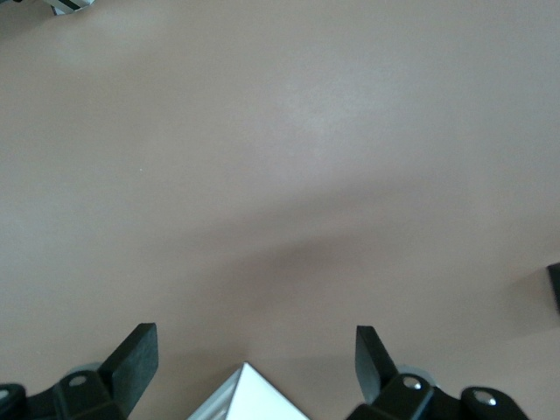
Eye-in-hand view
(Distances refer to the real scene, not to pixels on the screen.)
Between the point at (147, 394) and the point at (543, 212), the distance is 66.2 cm.
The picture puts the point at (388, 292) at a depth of 49.3 cm.
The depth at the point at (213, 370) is 54.0 cm.
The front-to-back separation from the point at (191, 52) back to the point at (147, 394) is 9.5 cm.
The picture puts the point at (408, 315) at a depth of 49.6 cm.
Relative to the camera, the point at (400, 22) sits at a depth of 43.4 cm.
